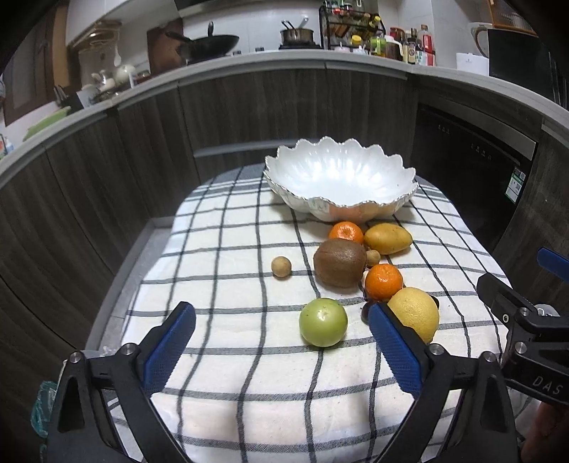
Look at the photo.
> The spot at pixel (403,201) — depth, in cm?
28.7
> distance camera the empty white bowl at (284,167)
Measure in cm.
43.0
> When you look at this photo, can you tell me which of the two, the green fruit at (323,322) or the checked cloth at (221,249), is positioned farther away from the camera that took it?
checked cloth
> The empty white bowl at (284,167) to the green fruit at (323,322), how far, in cm?
33.6
> does the camera sit more than 30 cm from the spot at pixel (430,141)
yes
> Please tell me the depth of the spot at pixel (325,155) as seen from the camera. Measure in cm.
47.1
> Estimate the real-world distance between the checked cloth at (221,249) and the spot at pixel (339,246). Measure in cm.
17.5
> What's the distance to the spot at pixel (381,230) from the camera position, in cm?
28.0
